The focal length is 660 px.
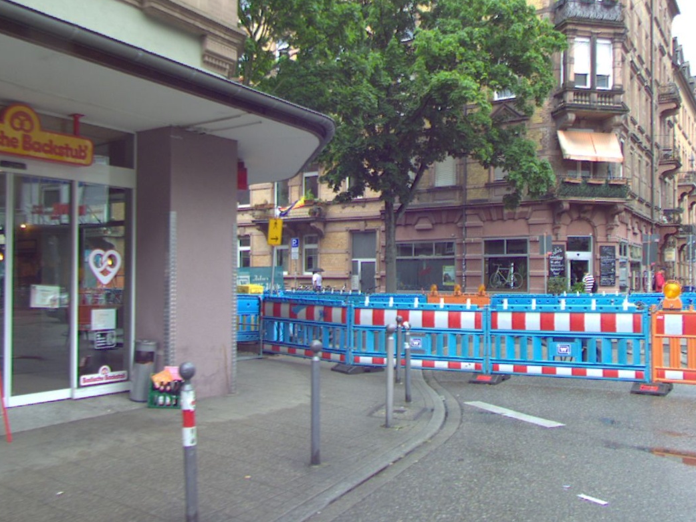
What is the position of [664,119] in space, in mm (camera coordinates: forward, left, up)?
(40258, -18647, 8043)

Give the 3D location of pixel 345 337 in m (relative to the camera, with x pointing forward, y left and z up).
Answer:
(17.60, 0.09, -1.97)

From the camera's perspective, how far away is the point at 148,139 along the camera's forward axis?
24.1 ft

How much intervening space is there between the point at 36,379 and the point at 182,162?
3.24 m

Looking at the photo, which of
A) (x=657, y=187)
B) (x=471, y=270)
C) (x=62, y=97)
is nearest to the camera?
(x=62, y=97)

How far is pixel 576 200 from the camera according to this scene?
90.8 ft

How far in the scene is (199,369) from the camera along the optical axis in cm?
745

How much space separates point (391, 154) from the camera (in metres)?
23.6

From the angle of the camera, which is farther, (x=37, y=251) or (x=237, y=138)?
(x=37, y=251)

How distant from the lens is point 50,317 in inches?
472

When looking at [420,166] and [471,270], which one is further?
[471,270]

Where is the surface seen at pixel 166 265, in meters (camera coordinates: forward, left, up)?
(7.16, 1.98, -0.05)

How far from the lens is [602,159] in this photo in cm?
2805

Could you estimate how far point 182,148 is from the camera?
7304mm

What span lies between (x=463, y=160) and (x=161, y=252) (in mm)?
23923

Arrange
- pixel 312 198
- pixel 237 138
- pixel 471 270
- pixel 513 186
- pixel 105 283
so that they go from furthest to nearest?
pixel 312 198, pixel 471 270, pixel 513 186, pixel 237 138, pixel 105 283

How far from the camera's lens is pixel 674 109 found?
40160 millimetres

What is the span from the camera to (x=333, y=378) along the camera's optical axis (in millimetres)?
9423

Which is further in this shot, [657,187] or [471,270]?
[657,187]

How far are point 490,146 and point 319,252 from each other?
13.5 metres

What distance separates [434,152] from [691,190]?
106 ft

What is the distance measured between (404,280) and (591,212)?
8611 mm

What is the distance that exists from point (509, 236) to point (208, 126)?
2263 centimetres
